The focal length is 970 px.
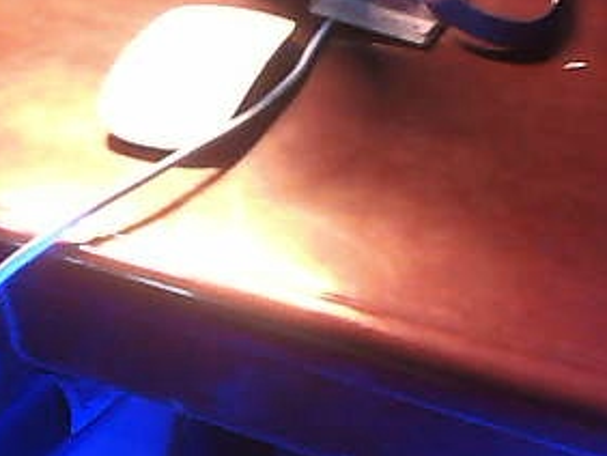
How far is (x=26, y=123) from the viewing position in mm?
385

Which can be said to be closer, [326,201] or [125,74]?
[326,201]

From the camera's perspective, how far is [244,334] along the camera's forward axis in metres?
0.317

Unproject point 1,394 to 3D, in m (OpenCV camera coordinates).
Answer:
(-0.365, 0.201, 1.178)

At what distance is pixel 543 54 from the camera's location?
43.4 cm

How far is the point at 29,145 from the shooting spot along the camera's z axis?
14.74 inches

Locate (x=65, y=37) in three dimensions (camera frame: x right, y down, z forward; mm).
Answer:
(-110, -88, 443)

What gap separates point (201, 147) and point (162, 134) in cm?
1.7

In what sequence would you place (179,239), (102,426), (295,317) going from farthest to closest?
(102,426) → (179,239) → (295,317)

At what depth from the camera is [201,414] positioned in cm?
34.9

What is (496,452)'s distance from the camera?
0.996 feet

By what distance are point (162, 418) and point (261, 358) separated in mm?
954

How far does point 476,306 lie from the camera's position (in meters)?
0.311

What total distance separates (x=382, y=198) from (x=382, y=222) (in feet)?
0.043

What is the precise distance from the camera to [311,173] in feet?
1.193

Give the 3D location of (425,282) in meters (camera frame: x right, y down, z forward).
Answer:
(0.039, 0.017, 0.319)

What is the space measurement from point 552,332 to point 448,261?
4.1cm

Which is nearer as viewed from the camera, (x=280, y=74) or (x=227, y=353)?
(x=227, y=353)

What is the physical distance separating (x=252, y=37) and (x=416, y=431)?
0.189 meters

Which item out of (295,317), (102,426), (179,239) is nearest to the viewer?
(295,317)

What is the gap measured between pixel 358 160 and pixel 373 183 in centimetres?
1.6

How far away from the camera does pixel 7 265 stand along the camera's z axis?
0.325m

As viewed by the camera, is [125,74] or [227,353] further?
[125,74]
